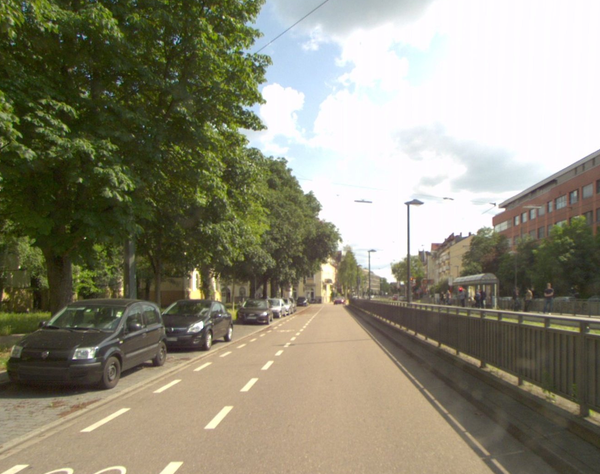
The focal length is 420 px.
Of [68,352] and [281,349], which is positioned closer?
[68,352]

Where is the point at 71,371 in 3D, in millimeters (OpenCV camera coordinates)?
(-3489, 2105, 6535)

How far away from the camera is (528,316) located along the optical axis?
23273 mm

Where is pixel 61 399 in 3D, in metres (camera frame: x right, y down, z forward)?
(-3.92, 2.73, 7.00)

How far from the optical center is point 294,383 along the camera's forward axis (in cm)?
771

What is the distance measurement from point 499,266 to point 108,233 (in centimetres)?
6324

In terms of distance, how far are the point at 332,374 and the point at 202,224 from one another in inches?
485

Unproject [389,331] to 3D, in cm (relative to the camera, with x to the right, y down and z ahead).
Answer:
(355, 372, 1571)

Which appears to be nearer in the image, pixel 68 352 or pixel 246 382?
pixel 68 352

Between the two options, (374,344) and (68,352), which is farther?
(374,344)

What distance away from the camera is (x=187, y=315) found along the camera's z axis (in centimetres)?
1392

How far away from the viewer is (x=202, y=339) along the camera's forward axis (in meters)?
11.7

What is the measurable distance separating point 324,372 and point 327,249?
105 feet

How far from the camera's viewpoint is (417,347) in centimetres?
1087

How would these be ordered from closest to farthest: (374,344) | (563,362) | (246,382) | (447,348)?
(563,362) < (246,382) < (447,348) < (374,344)

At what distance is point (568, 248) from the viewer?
1746 inches

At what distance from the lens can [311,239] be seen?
4218cm

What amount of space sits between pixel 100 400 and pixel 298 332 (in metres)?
12.5

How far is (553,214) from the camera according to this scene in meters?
72.3

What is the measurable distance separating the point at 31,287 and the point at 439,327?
35033 mm

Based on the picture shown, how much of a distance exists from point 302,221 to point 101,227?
2800 cm

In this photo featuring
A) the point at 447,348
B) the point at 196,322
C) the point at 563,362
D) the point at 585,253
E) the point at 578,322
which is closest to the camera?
the point at 563,362

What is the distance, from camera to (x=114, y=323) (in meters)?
9.54
